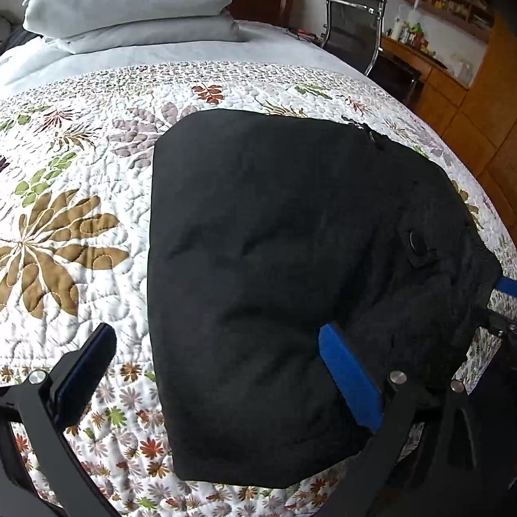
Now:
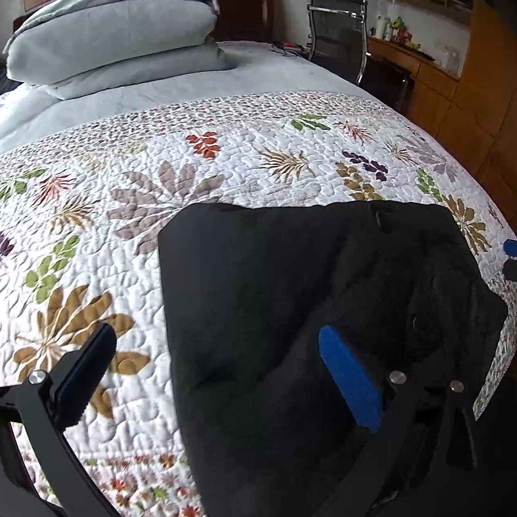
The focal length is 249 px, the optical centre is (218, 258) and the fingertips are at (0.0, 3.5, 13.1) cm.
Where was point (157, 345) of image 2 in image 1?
[138, 242]
